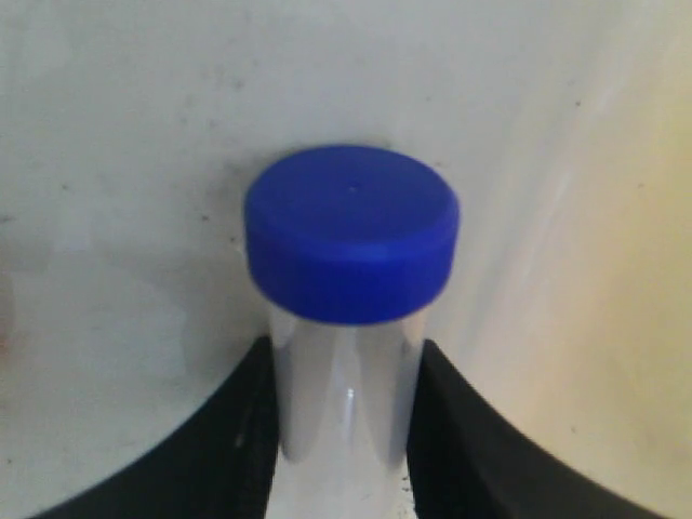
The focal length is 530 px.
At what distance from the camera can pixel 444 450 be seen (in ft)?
0.26

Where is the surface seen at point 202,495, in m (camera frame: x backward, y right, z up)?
(-0.063, -0.017, -0.030)

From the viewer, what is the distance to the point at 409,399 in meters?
0.10

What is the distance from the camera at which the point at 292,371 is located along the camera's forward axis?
0.10 metres

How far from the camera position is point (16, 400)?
0.345ft

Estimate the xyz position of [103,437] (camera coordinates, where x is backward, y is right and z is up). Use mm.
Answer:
(-116, -52, -43)

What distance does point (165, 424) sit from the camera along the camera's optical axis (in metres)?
0.12

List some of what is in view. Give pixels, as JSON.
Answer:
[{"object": "blue-capped tube", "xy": [350, 233]}]

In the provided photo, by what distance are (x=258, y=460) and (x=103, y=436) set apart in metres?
0.06

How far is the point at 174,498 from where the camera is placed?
0.06 metres

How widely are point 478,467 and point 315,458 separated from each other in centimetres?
2.1

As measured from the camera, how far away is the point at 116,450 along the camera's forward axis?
11.9 cm

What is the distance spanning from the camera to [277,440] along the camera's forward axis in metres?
0.08
